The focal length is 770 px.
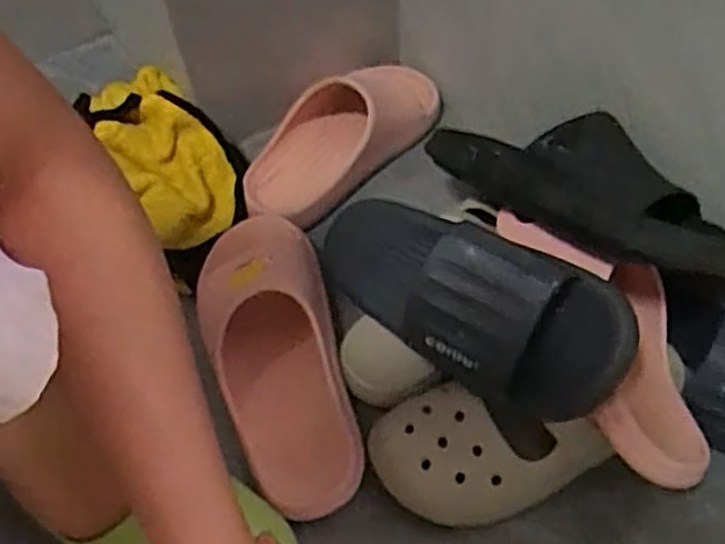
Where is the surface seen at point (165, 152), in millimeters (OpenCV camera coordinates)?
(-176, -108, 716)

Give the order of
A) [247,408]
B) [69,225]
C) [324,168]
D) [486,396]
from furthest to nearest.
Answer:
[324,168] > [247,408] > [486,396] > [69,225]

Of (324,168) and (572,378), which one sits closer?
(572,378)

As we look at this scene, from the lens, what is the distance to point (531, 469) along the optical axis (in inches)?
20.94

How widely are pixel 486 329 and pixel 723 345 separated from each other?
17.3 centimetres

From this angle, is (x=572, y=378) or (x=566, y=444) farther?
(x=566, y=444)

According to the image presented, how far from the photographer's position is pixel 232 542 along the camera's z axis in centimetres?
34.5

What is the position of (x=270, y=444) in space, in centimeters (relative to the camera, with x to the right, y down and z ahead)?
(-7.3, 13.9, 62.4)

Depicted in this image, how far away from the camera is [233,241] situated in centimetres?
64.7

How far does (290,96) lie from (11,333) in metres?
0.448

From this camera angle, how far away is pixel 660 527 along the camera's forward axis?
0.547 m

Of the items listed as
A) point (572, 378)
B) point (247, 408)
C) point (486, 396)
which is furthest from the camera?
point (247, 408)

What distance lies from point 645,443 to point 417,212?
24.0 centimetres

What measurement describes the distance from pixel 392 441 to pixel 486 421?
68 millimetres

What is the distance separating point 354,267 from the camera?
2.024ft

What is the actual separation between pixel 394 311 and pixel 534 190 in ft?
0.447

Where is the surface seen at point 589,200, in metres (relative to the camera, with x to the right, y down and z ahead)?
(0.151, -0.048, 0.498)

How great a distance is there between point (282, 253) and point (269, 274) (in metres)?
0.036

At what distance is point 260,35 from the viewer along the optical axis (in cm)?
65.1

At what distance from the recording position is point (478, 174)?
1.931 feet

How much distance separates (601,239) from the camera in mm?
491

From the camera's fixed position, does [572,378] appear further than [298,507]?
No

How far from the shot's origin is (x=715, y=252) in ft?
1.502
